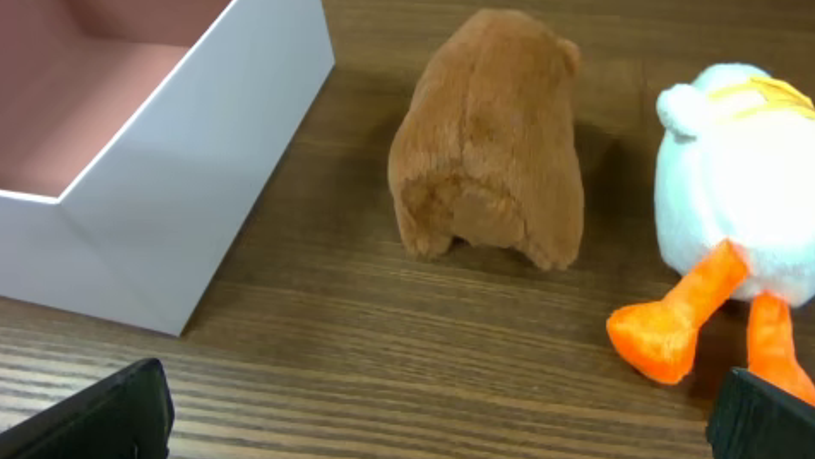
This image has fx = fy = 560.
If a robot asked for the rightmost of the plush duck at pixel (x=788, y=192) and the brown plush picked the plush duck, did it make a mistake?
A. no
B. yes
Answer: A
Suppose something hits the plush duck on the side next to the brown plush. Does the plush duck move right or left in the image?
A. left
B. right
Answer: B
